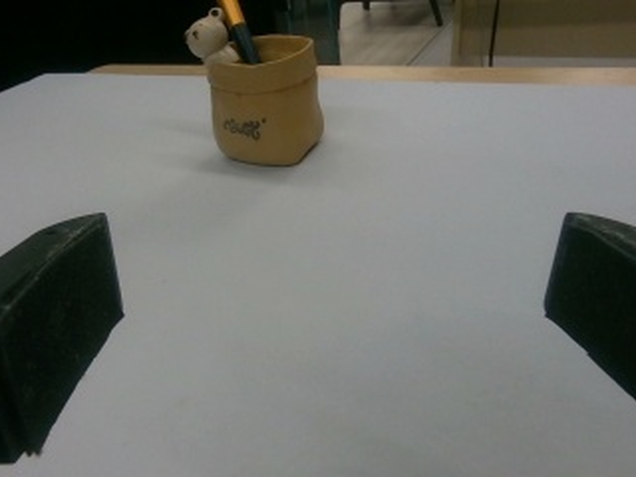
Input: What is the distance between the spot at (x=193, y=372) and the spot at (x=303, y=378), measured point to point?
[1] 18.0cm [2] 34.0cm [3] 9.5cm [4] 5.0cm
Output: 4
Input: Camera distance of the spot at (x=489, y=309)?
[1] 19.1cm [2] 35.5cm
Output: 1
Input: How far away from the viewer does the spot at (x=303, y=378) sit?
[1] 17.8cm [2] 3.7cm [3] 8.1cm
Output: 1
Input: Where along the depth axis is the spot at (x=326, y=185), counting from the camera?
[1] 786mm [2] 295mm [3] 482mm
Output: 2
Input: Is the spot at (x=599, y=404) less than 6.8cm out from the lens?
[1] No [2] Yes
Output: 1
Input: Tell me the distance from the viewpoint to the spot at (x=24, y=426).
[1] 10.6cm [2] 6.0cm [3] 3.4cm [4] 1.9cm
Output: 2
